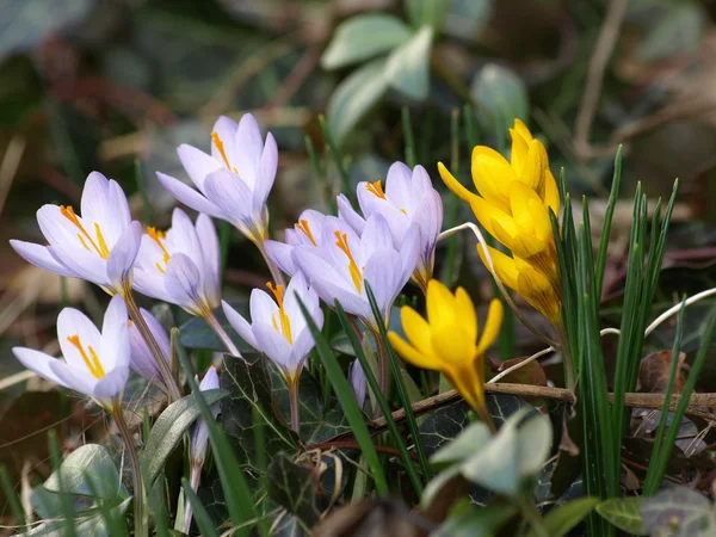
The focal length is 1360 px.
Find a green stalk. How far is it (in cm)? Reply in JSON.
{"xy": [349, 402], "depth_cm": 40.6}
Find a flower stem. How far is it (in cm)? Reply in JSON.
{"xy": [153, 347], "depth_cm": 45.7}
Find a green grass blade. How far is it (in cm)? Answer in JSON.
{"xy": [399, 384], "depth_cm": 43.3}
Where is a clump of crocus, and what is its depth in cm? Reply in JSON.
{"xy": [517, 215], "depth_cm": 42.6}
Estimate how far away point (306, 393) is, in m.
0.481
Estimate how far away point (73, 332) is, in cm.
44.4
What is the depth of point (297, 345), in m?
0.441
